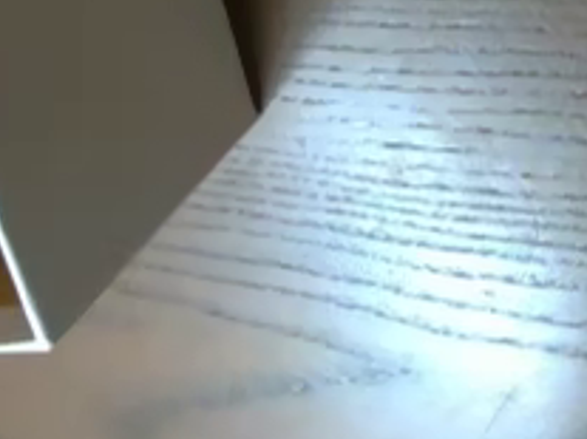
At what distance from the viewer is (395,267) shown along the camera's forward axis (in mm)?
258

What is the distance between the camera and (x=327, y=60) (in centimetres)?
23.4

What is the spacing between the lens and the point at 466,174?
0.237m

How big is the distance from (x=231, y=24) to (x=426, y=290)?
9.0cm

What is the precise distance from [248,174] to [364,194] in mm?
34

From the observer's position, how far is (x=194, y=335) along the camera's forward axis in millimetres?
295

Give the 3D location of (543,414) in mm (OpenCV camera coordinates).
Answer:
(70, 54, 266)

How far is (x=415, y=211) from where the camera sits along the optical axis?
0.247 m

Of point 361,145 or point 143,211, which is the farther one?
point 361,145

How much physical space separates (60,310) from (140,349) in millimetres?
132

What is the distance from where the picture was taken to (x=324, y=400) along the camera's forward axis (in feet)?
0.951

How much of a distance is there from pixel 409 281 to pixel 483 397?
42mm

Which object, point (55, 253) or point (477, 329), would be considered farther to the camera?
point (477, 329)

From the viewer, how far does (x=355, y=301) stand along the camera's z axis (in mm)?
268

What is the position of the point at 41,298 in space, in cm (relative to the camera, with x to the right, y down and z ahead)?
(-4.5, 1.4, 17.0)

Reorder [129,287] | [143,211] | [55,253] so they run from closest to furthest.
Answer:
1. [55,253]
2. [143,211]
3. [129,287]

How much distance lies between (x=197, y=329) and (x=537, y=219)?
0.372ft

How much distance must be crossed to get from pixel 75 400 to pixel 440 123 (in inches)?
6.69

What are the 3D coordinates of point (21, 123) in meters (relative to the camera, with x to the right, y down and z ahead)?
(-0.049, -0.018, 0.168)

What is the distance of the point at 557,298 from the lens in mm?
246

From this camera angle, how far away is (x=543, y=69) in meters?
0.216

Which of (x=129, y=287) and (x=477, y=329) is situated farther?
(x=129, y=287)

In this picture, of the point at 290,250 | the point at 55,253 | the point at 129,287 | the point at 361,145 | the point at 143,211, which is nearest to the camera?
the point at 55,253
